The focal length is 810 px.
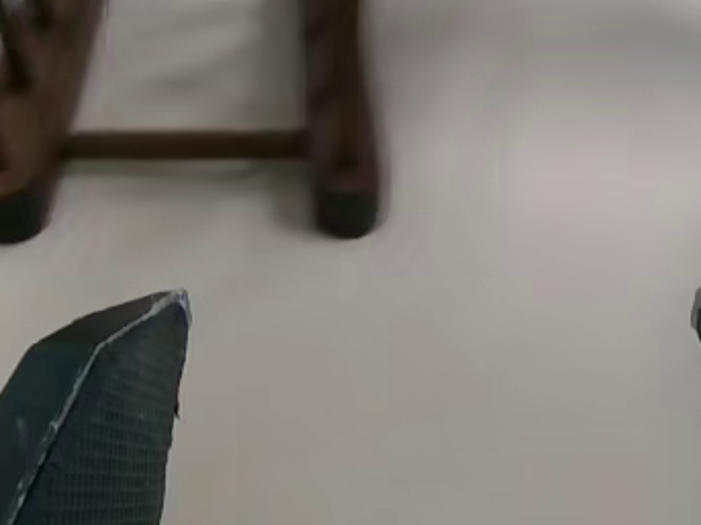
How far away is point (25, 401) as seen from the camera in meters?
0.07

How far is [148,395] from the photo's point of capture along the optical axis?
0.09m

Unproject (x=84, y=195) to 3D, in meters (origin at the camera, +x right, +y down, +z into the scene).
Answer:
(-0.085, -0.022, 0.260)

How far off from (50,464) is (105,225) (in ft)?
0.64

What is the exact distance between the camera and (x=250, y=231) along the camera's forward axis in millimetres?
252

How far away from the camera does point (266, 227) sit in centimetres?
25.4

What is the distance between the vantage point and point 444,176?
272 mm

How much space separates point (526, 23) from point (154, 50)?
0.15m

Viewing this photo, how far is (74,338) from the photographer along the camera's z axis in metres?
0.08

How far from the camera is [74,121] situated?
0.926 ft

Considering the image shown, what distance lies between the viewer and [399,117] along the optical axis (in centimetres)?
29.3

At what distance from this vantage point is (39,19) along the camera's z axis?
301mm

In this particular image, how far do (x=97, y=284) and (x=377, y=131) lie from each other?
104 mm

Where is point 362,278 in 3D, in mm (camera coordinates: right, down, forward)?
(4, 5, 241)

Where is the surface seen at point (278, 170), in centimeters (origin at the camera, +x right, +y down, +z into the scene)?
(-2.4, -3.1, 27.2)

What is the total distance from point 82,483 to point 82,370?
0.033 ft

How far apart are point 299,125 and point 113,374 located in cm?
21.9
